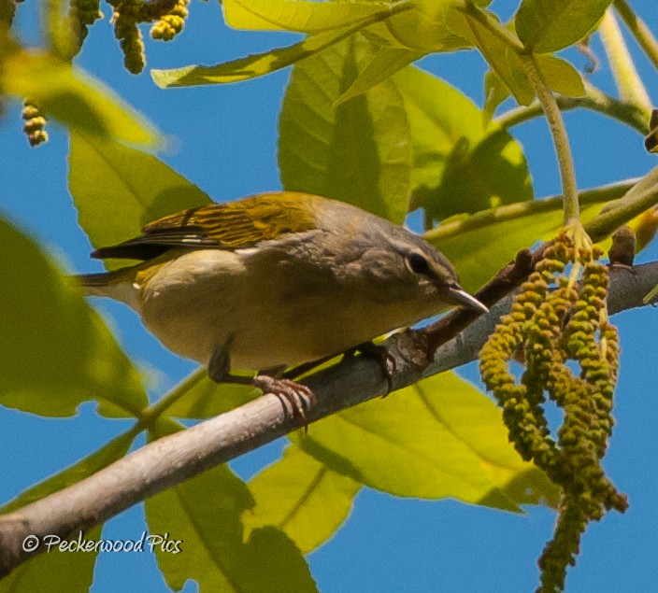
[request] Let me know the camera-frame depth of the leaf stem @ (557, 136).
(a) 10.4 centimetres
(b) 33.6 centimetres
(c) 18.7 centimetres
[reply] b
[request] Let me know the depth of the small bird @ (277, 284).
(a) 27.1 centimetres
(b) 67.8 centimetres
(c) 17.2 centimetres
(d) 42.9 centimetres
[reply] d
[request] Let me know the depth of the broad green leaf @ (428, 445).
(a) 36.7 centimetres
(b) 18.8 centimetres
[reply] a
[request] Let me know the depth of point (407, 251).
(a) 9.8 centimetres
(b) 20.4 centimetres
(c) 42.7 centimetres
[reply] c
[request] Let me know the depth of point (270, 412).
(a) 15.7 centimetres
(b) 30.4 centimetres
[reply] b
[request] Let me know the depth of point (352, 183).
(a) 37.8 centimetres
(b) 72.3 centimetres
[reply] a
